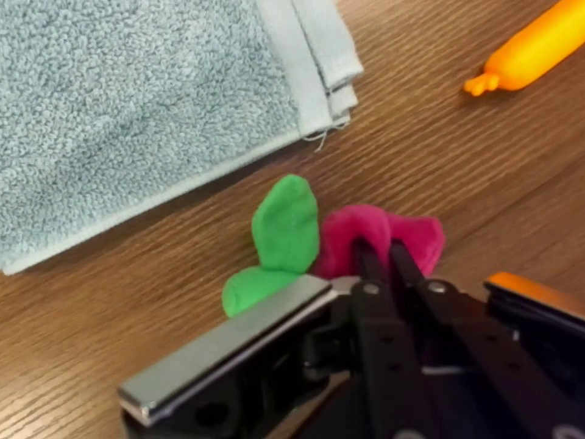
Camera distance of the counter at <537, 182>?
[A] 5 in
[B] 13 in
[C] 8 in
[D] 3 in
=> C
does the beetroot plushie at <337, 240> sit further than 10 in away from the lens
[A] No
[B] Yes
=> A
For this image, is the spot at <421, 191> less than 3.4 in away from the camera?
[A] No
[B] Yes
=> A
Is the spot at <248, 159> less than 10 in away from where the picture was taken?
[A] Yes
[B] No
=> A
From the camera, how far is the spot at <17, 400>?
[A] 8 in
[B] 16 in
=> A
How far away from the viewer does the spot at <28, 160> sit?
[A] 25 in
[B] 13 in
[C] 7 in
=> C
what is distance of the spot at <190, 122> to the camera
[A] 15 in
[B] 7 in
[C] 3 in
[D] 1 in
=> B
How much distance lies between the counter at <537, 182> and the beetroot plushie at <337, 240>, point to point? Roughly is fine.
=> 4 in
